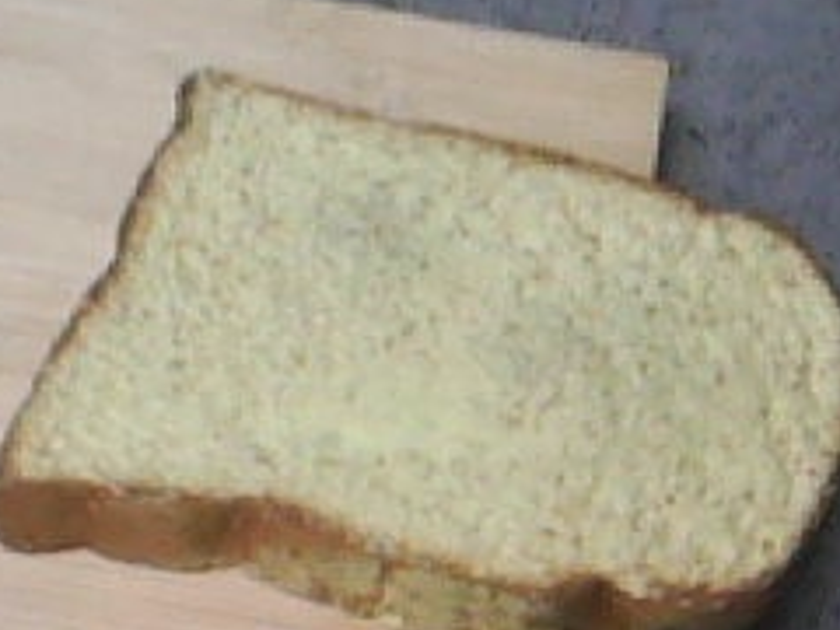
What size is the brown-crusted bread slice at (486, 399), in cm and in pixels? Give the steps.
Actual size: about 13.7 cm
Endpoints: (85, 302), (830, 484)
Size in pixels = sqrt((830 - 85)^2 + (484 - 302)^2) = 767 px
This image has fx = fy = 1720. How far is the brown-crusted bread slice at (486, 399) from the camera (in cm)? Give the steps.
Depth = focal length * actual size / size in pixels = 1720 * 13.7 / 767 = 30.7 cm
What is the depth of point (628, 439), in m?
0.303
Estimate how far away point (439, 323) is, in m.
0.317
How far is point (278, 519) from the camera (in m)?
0.286
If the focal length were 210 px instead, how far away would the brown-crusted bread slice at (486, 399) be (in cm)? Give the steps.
Depth = focal length * actual size / size in pixels = 210 * 13.7 / 767 = 3.8 cm
